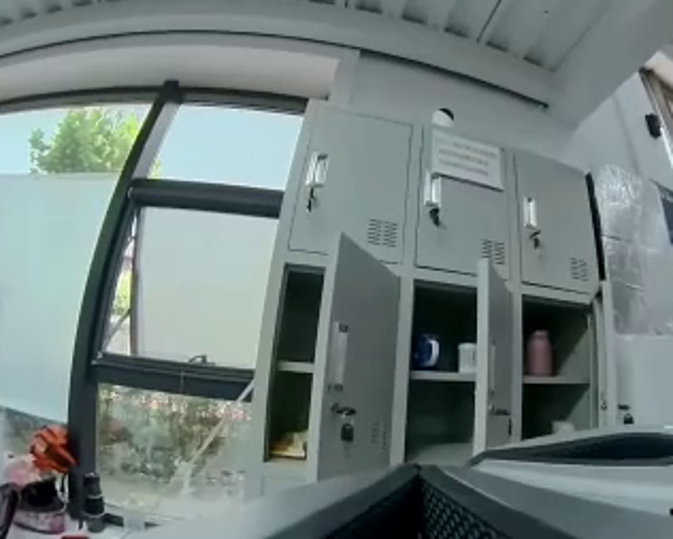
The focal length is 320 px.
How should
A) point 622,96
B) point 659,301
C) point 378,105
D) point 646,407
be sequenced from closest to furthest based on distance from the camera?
1. point 646,407
2. point 659,301
3. point 378,105
4. point 622,96

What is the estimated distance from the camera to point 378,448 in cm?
57.6

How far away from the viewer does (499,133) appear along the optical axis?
1.507m

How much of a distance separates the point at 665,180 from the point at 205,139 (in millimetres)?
3080

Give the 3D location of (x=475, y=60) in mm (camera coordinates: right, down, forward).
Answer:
(692, -1172, 1515)

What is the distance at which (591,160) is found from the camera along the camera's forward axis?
4.945 ft

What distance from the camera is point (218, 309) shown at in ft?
5.102

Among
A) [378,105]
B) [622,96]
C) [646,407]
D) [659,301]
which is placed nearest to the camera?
[646,407]

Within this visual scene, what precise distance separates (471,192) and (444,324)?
0.394 meters

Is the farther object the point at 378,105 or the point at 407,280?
the point at 378,105

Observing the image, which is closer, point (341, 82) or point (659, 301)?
point (659, 301)

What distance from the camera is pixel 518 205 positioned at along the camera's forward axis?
0.821 meters

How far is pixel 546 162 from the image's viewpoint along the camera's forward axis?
0.882m

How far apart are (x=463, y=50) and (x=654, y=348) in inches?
68.22

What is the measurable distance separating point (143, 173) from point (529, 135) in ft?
6.805

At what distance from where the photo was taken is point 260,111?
190.5 cm

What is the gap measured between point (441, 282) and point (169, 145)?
5.853 feet

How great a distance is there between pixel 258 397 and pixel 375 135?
2.344 ft

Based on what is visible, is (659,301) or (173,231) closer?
(659,301)

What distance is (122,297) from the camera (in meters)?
1.579

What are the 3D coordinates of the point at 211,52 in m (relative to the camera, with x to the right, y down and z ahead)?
(-0.703, -1.150, 1.601)

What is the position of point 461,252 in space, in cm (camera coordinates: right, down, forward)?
(30.8, -4.8, 76.5)

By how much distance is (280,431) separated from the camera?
71.5 centimetres
